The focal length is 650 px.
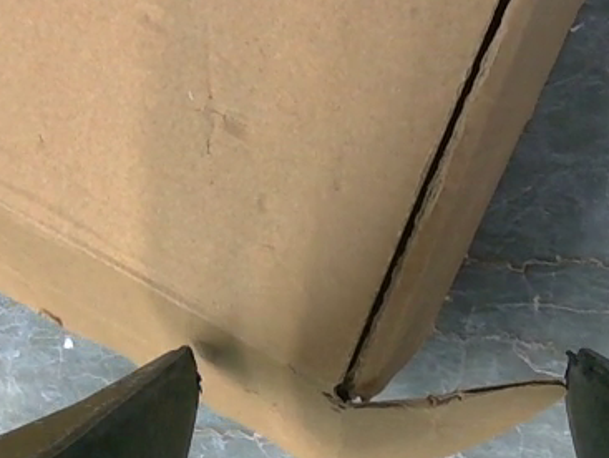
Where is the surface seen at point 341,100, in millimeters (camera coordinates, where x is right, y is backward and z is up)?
(7, -115, 22)

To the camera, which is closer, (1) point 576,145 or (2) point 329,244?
(2) point 329,244

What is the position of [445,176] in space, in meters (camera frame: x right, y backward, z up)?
(0.025, -0.111, 0.009)

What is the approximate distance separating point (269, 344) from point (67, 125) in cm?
6.2

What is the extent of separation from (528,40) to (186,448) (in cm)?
10.9

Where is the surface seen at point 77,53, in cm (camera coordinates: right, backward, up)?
(-4.4, -13.8, 3.4)

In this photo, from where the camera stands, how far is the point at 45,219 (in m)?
0.154

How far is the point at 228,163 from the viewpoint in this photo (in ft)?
0.420

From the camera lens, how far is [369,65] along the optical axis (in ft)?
0.367

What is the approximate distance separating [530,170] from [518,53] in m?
0.064

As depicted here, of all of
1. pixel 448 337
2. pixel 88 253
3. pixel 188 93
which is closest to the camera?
pixel 188 93

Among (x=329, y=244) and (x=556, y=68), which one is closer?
(x=329, y=244)

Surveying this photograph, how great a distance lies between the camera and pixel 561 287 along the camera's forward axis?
169 millimetres

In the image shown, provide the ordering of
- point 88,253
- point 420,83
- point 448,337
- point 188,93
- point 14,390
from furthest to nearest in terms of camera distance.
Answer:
point 14,390
point 448,337
point 88,253
point 188,93
point 420,83

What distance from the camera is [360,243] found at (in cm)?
11.9

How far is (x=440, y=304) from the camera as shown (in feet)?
0.581

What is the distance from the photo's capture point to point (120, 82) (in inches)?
5.32

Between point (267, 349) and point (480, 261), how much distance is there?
2.86 inches

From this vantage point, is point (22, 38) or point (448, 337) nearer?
point (22, 38)

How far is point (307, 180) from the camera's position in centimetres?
12.1

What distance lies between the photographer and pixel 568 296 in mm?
168

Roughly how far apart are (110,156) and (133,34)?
25mm

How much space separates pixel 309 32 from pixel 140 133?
0.042 metres
